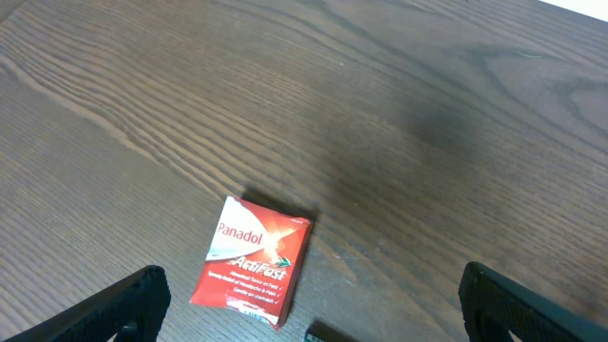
How long is a straight line from the fingertips to the red Panadol box @ column 248, row 279? Round it. Answer: 14 centimetres
